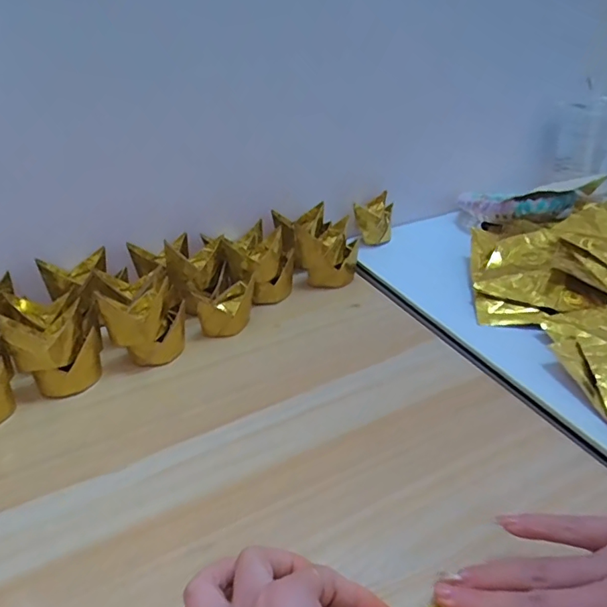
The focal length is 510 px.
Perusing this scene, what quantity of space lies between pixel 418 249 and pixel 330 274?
0.387 feet

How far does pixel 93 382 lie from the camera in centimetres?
41.3

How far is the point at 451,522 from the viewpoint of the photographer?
298 millimetres

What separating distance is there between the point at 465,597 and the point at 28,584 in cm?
23.0

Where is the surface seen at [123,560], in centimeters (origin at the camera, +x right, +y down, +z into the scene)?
(-10.1, 14.4, 28.6)

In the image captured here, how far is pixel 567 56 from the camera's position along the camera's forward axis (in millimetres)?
439

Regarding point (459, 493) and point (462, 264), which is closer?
point (459, 493)

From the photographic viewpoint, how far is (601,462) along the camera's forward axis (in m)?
0.325

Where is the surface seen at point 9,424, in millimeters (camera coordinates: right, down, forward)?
(-216, 89, 375)

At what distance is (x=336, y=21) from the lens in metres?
0.599

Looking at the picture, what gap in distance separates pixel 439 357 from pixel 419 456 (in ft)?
0.351

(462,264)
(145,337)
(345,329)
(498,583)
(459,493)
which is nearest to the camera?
(498,583)

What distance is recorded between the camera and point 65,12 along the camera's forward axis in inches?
30.00

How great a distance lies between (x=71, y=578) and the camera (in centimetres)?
27.8

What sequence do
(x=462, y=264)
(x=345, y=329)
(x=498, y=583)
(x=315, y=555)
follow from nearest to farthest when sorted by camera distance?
(x=498, y=583) < (x=315, y=555) < (x=345, y=329) < (x=462, y=264)

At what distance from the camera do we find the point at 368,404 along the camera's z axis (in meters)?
0.383

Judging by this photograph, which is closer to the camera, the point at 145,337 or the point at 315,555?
the point at 315,555

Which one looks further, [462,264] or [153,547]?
[462,264]

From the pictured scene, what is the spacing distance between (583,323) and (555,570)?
0.231 m

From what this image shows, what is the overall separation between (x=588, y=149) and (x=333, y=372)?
1.519 ft

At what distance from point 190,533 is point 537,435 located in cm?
23.8

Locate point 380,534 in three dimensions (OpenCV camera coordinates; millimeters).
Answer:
(45, 133, 293)

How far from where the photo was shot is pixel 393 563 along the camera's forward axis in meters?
0.277
